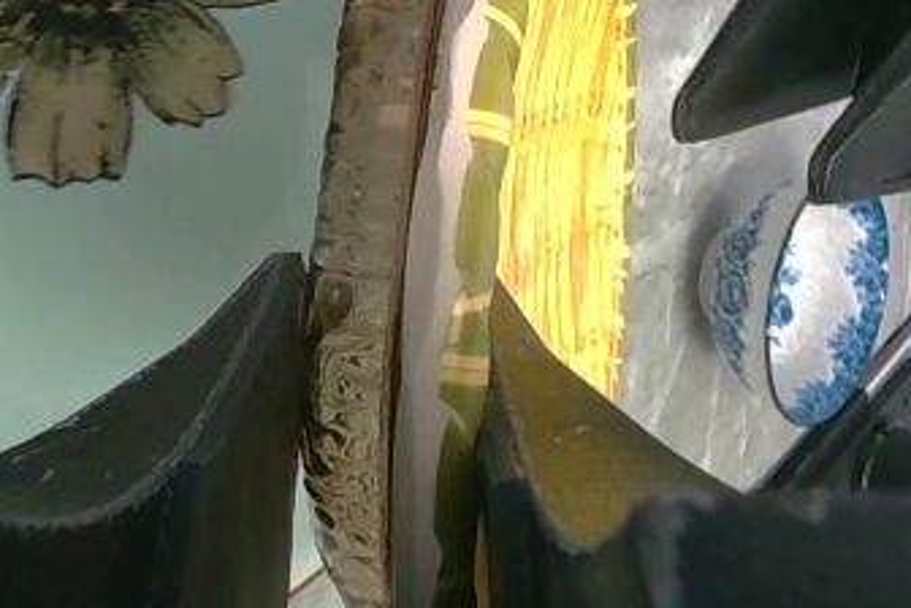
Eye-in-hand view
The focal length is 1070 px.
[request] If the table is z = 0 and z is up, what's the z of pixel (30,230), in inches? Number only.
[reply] 1.8
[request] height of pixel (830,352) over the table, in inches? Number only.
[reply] 1.6
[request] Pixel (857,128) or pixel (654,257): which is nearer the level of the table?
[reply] pixel (654,257)
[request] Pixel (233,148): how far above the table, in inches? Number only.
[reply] 1.9
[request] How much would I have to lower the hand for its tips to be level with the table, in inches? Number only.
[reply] 6.3
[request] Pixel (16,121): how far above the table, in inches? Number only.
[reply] 1.9
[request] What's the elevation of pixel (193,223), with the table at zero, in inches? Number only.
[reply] 1.8
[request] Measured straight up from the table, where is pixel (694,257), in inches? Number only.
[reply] 0.0
